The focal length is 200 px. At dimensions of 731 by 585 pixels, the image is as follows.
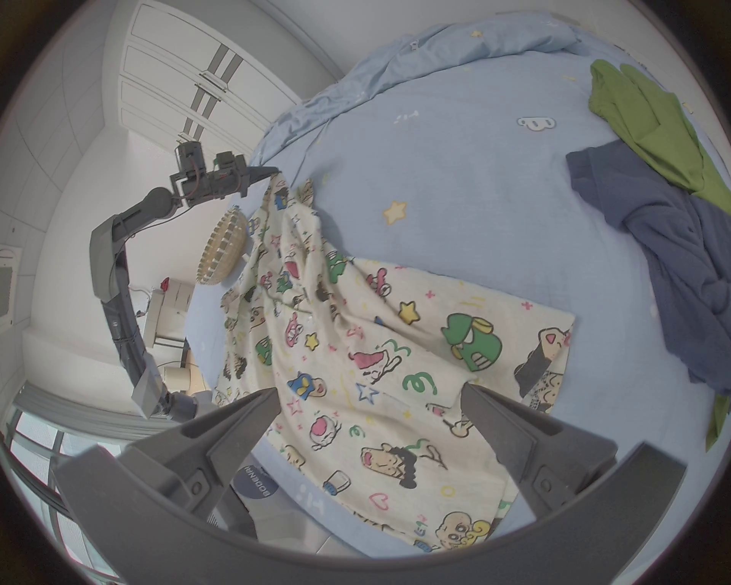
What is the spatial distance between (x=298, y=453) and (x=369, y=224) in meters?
0.32

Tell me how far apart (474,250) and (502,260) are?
2.8cm

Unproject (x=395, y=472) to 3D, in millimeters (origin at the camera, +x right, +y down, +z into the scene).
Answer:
(29, 171, 147)

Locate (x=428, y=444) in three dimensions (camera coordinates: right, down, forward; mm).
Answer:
(55, 131, 142)

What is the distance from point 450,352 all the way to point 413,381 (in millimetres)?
37

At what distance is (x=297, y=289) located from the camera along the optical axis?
11.37 inches

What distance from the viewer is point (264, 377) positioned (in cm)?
28.5

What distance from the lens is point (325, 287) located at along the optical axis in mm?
241

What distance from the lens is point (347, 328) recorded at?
209mm

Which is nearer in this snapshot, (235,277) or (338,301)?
(338,301)

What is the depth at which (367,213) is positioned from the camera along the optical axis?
267 millimetres

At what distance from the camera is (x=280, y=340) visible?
293 mm

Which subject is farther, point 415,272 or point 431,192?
point 431,192

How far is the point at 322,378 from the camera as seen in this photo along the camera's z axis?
224 millimetres

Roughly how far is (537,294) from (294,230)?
0.33 meters

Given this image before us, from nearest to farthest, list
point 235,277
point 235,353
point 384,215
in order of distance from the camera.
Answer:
point 384,215 → point 235,353 → point 235,277

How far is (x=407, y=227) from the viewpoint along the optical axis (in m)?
0.22

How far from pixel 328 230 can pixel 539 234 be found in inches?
10.95

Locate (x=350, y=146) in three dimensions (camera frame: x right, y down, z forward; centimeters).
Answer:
(-3.1, -31.2, 36.3)

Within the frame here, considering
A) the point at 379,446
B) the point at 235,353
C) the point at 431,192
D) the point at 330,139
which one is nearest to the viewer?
the point at 379,446

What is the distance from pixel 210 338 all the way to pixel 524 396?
2.387ft

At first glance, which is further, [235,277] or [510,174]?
[235,277]

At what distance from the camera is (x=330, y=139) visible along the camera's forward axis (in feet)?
1.44
